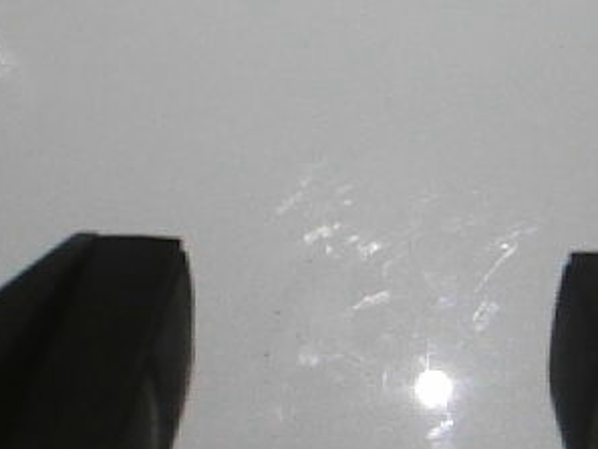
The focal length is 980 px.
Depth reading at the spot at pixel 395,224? 18.2in
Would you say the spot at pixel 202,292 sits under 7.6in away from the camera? No
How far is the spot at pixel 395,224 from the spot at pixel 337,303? 1.9in
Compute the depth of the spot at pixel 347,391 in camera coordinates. 16.3in
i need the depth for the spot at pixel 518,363 15.9in
